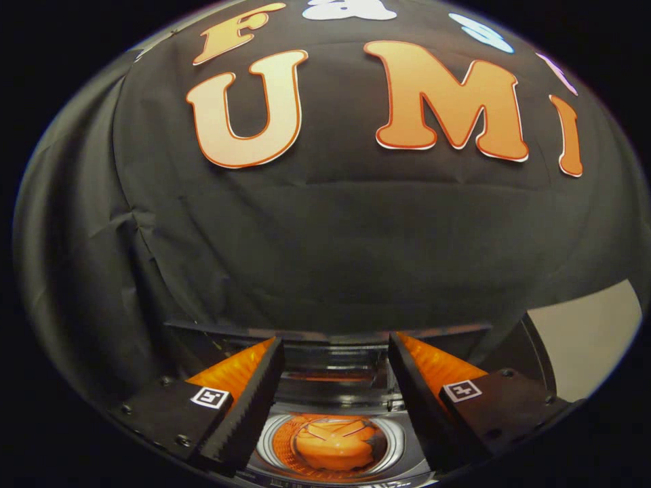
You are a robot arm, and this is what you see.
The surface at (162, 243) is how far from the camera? 541 millimetres
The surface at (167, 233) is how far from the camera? 549 millimetres
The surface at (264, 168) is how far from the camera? 458 millimetres
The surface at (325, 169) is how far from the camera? 437 millimetres
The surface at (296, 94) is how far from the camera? 343 millimetres
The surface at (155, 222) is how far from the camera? 513 millimetres
